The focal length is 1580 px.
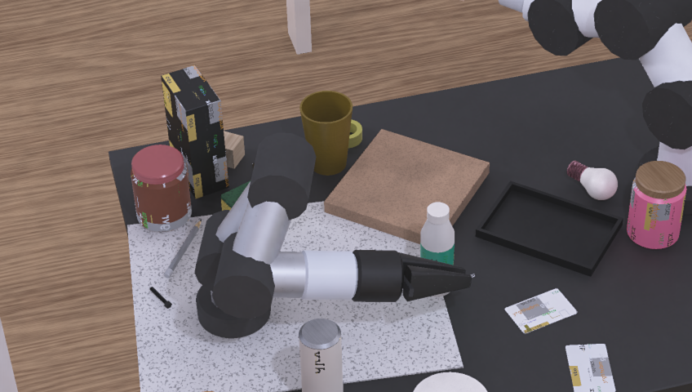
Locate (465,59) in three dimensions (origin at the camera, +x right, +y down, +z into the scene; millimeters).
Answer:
(305, -348, 4035)

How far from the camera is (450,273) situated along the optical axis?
2.06 m

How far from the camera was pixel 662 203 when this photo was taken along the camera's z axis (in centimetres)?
219.8

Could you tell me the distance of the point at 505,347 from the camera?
2127 mm

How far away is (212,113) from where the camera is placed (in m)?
2.28

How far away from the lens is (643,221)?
87.81 inches

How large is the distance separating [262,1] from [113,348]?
128.8 centimetres

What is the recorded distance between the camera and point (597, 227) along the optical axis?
90.37 inches

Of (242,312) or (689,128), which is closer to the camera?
(242,312)

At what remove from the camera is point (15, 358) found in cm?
329.4

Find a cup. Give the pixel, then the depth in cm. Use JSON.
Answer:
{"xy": [327, 129], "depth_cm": 232.6}

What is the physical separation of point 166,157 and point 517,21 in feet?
6.73

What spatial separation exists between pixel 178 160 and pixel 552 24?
0.60 metres

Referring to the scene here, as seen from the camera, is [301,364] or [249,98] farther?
[249,98]

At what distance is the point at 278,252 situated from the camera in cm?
201.1

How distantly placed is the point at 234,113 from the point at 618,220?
68.93 inches

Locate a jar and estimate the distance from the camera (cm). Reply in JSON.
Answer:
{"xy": [657, 205], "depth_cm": 220.1}

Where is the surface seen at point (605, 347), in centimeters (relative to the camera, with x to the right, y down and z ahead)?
(34.7, 20.3, 212.2)

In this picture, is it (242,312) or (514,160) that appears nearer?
(242,312)
